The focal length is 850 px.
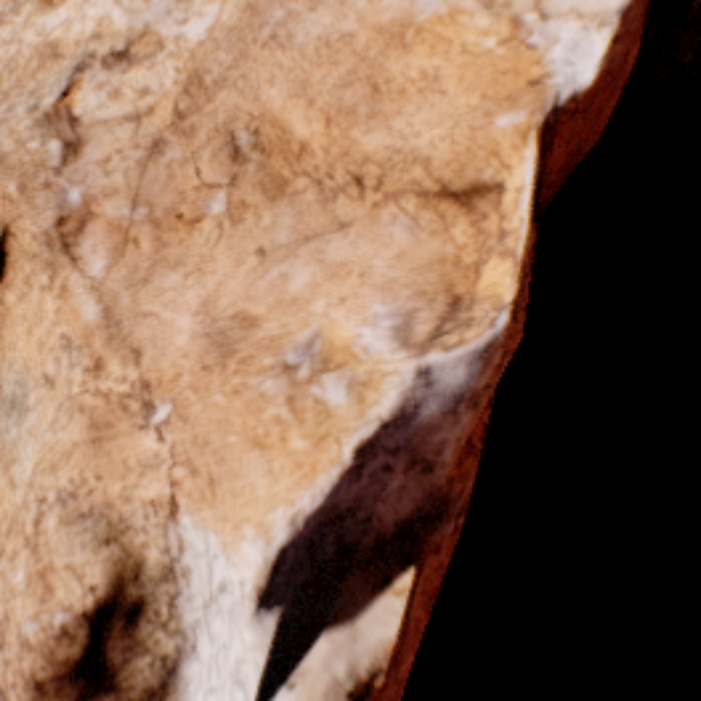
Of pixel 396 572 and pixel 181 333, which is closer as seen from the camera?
pixel 396 572

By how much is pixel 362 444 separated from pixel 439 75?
8.34 metres

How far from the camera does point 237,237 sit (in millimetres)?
17621

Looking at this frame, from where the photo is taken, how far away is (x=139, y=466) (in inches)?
540

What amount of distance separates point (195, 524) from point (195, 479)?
70 cm

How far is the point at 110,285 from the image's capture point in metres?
17.0

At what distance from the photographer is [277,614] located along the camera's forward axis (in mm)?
11899

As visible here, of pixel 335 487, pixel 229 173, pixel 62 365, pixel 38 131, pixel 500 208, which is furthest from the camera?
pixel 38 131

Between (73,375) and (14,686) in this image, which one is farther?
(73,375)

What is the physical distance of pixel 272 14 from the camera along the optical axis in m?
20.2

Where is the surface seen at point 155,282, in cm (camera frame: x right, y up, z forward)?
(-404, 140, 1686)

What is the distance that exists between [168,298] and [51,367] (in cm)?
277

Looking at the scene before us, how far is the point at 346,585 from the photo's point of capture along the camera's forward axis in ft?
41.8

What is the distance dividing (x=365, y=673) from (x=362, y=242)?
7918mm

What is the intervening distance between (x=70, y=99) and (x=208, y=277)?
8256mm

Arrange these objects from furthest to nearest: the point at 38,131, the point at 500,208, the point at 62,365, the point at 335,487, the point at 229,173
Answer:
the point at 38,131 → the point at 229,173 → the point at 62,365 → the point at 500,208 → the point at 335,487

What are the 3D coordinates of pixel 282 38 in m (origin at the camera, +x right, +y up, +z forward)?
(-1.69, 7.46, 19.86)

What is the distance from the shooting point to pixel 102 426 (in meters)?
14.2

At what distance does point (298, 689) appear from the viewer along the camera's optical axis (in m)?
11.4

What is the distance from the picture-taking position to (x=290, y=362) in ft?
46.7

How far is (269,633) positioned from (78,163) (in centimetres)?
1259

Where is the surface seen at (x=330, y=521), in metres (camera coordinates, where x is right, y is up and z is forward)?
(-0.38, -2.51, 12.86)
